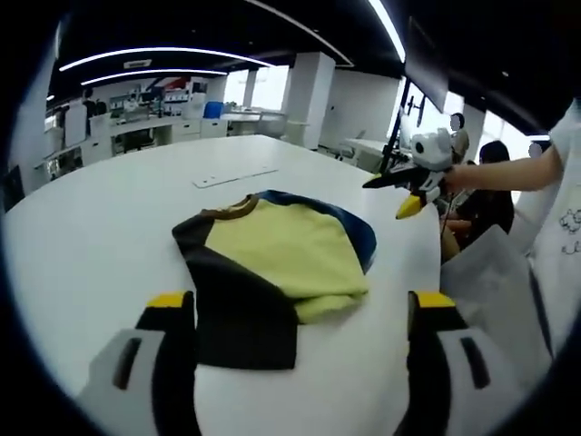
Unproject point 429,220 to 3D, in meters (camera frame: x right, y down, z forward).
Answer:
(0.456, 0.021, 0.555)

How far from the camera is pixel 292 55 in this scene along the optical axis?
395.7 centimetres

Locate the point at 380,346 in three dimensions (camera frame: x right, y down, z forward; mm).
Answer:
(103, 166, 183)

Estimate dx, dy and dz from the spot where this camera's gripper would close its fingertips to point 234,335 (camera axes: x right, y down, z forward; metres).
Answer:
(-0.066, 0.080, 0.044)

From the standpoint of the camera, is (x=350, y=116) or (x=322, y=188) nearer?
(x=322, y=188)

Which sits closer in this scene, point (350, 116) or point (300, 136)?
point (300, 136)

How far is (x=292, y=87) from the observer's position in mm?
4083

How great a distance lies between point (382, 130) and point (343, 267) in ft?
16.899

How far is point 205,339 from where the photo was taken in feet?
0.511

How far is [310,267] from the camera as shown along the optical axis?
0.889ft

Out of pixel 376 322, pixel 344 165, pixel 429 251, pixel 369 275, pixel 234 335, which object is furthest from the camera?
pixel 344 165

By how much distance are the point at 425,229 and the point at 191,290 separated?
1.951 feet

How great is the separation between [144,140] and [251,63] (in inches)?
186.06

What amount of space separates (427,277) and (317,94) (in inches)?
188.28

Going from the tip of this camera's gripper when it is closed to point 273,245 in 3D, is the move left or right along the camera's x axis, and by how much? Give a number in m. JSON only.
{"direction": "left", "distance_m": 0.038}

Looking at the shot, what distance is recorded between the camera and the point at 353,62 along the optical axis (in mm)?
3805

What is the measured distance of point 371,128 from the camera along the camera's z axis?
4.487 meters

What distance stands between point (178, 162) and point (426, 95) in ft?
4.043

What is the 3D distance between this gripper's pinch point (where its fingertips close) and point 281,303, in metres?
0.100

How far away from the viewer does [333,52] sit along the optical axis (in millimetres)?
3338

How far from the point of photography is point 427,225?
51.1 centimetres

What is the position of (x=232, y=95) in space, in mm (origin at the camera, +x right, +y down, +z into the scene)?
(-2385, -4287, 5694)

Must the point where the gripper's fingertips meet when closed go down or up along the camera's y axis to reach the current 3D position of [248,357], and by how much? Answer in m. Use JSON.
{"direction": "down", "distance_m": 0.094}

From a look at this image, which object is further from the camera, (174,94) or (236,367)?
(174,94)

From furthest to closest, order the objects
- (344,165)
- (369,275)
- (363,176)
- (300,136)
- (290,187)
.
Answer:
(300,136)
(344,165)
(363,176)
(290,187)
(369,275)

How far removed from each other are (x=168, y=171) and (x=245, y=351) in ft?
1.911

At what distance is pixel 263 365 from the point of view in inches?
5.70
